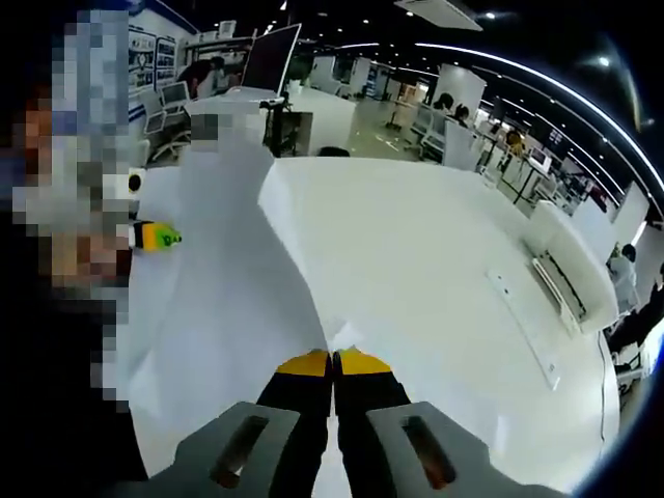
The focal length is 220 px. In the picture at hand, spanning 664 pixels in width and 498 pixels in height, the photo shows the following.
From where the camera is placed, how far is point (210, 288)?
226 mm

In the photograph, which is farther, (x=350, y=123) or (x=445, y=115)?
(x=445, y=115)

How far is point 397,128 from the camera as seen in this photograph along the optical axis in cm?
441.8

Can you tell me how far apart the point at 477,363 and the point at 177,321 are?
378 millimetres

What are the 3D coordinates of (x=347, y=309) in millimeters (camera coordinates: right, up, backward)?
(17, -68, -252)

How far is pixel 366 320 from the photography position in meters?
0.246

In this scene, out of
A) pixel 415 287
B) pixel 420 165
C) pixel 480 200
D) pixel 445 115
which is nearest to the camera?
pixel 415 287

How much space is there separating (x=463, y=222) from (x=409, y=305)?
0.308m

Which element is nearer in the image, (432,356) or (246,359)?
(246,359)

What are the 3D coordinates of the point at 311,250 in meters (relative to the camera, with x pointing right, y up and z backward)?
(-0.030, 0.002, -0.309)

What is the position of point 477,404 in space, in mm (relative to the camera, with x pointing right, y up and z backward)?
(178, -187, -173)

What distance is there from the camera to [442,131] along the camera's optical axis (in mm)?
2292

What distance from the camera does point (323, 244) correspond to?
0.322m

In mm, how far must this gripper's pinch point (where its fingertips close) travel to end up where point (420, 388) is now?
142

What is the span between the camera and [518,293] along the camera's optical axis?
0.316m

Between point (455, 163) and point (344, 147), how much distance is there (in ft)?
3.704

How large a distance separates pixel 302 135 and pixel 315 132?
126 millimetres

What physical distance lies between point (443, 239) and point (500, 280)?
149mm

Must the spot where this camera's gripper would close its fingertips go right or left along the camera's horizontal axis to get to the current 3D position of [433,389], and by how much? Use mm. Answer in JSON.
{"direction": "right", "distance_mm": 101}

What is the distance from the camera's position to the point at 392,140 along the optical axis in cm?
362.3

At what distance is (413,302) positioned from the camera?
27.2 cm

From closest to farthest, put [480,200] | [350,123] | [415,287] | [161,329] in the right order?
[161,329] → [415,287] → [480,200] → [350,123]

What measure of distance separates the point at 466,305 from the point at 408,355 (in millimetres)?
136

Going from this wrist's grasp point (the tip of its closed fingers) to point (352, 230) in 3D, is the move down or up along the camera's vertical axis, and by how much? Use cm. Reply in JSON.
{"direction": "up", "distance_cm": 9.0}

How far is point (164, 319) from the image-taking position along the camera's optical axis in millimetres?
193

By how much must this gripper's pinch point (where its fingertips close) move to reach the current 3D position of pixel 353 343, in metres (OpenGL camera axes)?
(0.011, -0.045, -0.095)

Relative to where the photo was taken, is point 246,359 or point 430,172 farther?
point 430,172
